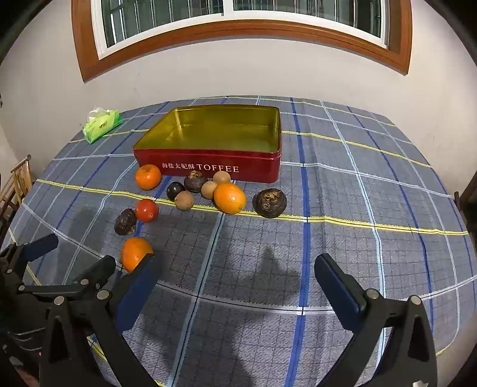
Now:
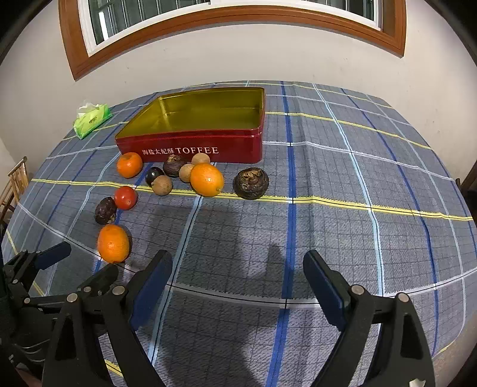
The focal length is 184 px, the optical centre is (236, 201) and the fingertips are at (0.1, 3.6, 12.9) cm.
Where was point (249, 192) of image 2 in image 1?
[270, 211]
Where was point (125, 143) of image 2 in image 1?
[143, 155]
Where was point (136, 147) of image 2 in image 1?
[155, 159]
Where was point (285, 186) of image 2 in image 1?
[300, 206]
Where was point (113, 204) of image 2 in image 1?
[134, 216]
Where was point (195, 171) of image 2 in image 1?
[219, 190]
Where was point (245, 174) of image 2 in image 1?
[267, 195]
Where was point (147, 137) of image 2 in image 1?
[167, 151]
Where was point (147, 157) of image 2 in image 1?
[166, 170]
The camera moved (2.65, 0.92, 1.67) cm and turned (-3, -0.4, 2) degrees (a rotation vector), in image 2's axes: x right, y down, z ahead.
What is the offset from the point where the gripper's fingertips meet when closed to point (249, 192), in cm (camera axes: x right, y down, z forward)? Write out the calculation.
Same point in image 1: (270, 211)
Lens distortion: small
With the camera's turn undone = (270, 211) rotated by (3, 0.4, -2) degrees = (271, 200)
Shift in x = 271 - 249 = 22 px
Pixels from centre = 271 - 236 = 35 px
Depth = (focal length * move right - pixels from centre * move ahead) / shift = (184 * 2.65 - 35 * 1.67) / 22 = (487.6 - 58.45) / 22 = 429.15 / 22 = 19.5 cm
Right of the camera = (x - centre x) * depth / focal length = (249 - 236) * 19.5 / 184 = 1.4 cm
Down from the camera = (y - centre y) * depth / focal length = (192 - 201) * 19.5 / 184 = -1.0 cm
From the fingertips = (right, down, depth) - fingertips = (1.4, -1.0, 19.5) - (0.1, 3.6, 12.9) = (1.3, -4.6, 6.6) cm
Would the fingertips close on that exact spot? no
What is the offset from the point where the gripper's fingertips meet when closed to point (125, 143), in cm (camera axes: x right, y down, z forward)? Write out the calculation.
Same point in image 1: (143, 155)
Lens distortion: too large to triangulate
Depth: about 23.7 cm
Right of the camera: about -17.4 cm
Down from the camera: about -9.0 cm
From the fingertips = (right, down, depth) - fingertips = (-17.4, -9.0, 23.7) - (0.1, 3.6, 12.9) = (-17.5, -12.6, 10.8) cm
Would the fingertips close on that exact spot? no
